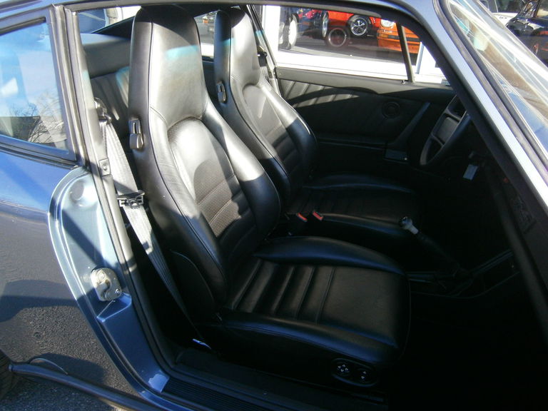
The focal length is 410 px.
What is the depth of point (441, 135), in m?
1.724
